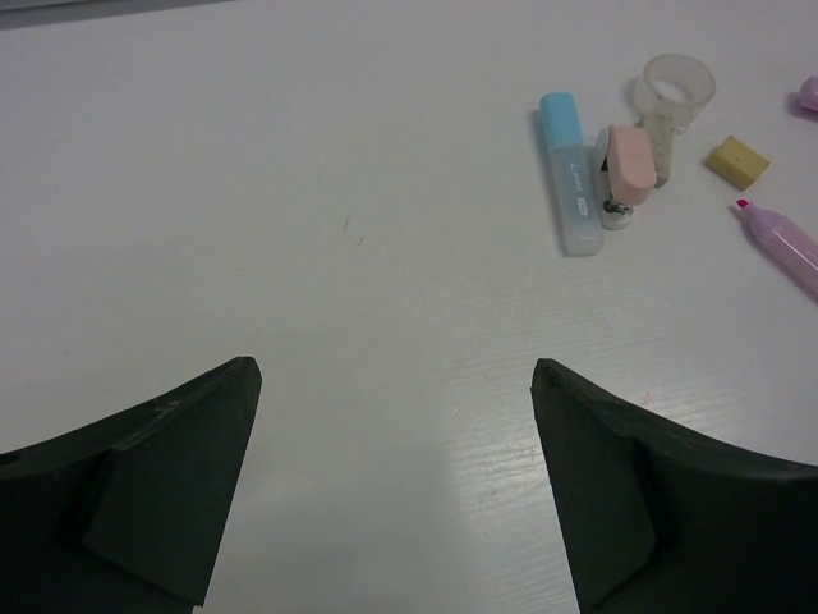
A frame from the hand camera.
The estimated width of the tan block located at column 738, row 161 is 3 centimeters.
In the real scene, the tan block located at column 738, row 161 and the lilac marker located at column 782, row 244 are separated by 6 centimeters, point to point.
Judging by eye, the lilac marker located at column 782, row 244 is 31 centimeters from the camera.
The z-distance from the camera to the tan block located at column 738, row 161 is 33 centimeters.
